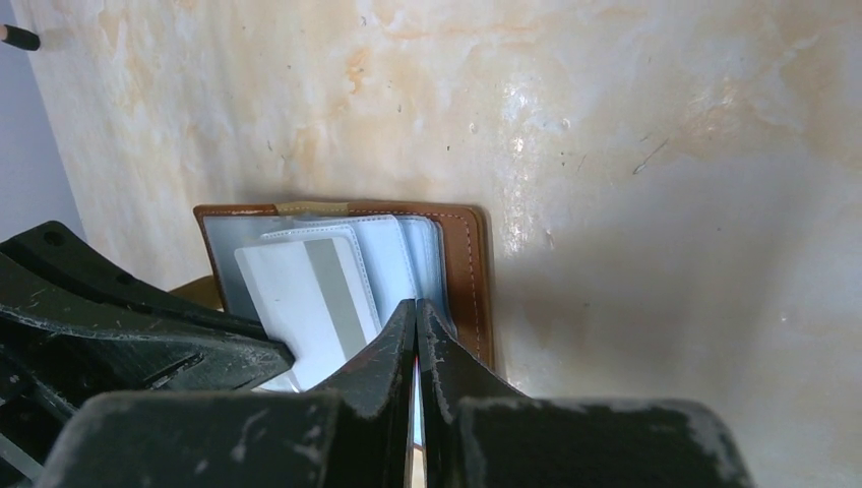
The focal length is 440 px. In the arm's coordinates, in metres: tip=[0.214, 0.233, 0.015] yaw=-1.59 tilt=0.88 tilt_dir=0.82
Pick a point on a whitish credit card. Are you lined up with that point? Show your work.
Whitish credit card: at (306, 290)
Spot straight below the gripper: (434, 300)
Gap right in the picture ≈ -0.051 m
Gap up in the picture ≈ -0.005 m (measured in the arm's xy plane; from this camera angle, the point appears above the landing spot)
Picture right, in the arm's axes = (cos(yaw), sin(yaw)) = (cos(-1.59), sin(-1.59)) = (-0.019, -1.000)
Picture up, in the arm's axes = (-sin(yaw), cos(yaw)) = (1.000, -0.019)
Move = gap right × picture right + gap up × picture up = -0.051 × (-0.019, -1.000) + (-0.005) × (1.000, -0.019) = (-0.004, 0.051) m
Goal = tip + move = (0.214, 0.233) + (-0.004, 0.051) = (0.210, 0.284) m
Length of the move = √((-0.004)² + 0.051²) = 0.051 m
Lined up (within 0.02 m)? 0.051 ≥ 0.02, so no
